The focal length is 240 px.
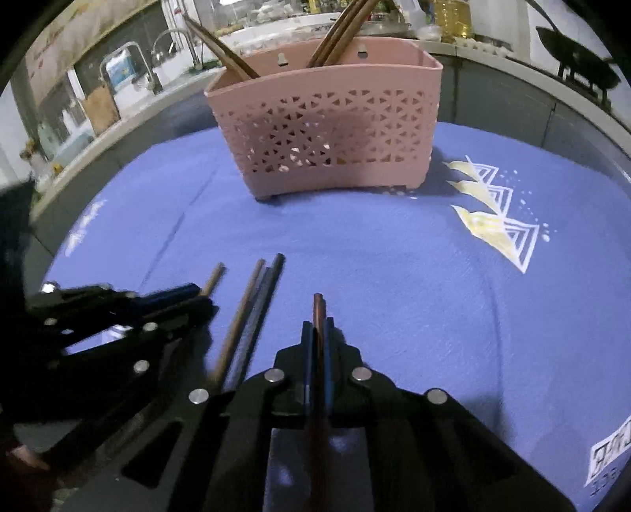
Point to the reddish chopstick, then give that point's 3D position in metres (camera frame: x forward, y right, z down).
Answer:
(318, 307), at (0.131, 0.001, 0.021)

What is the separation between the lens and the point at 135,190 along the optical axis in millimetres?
294

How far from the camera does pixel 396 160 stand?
0.535ft

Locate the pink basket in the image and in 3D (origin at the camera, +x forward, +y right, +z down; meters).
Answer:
(327, 130), at (0.146, 0.007, -0.095)

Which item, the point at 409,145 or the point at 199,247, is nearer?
the point at 409,145

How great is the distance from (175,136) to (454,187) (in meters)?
0.714

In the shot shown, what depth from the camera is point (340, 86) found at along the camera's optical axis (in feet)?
0.386

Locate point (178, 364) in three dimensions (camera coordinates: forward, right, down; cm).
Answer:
(13.1, -9.1, 6.2)

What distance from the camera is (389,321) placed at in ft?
0.421

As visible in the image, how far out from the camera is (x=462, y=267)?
13.6 cm

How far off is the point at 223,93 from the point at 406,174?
0.147 m

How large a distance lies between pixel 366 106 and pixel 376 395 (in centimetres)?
15.8

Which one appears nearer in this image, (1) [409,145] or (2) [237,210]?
(1) [409,145]

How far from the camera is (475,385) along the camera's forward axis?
0.098 metres

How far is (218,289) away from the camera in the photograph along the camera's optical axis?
159 mm

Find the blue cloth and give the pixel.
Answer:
[394,244]

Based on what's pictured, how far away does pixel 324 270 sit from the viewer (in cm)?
15.3

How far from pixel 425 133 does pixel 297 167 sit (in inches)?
3.95

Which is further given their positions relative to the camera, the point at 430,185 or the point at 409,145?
the point at 430,185

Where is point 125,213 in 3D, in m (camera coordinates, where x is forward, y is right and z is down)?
(0.260, -0.275, -0.081)
